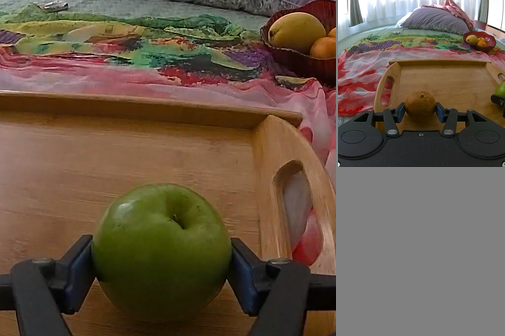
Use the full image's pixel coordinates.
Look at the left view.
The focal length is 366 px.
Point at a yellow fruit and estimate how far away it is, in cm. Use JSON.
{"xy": [295, 31], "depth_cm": 43.7}
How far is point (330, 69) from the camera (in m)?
0.389
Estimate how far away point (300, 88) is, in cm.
37.7
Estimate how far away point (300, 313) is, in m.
0.068
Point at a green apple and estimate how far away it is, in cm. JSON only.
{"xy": [160, 249], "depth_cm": 11.0}
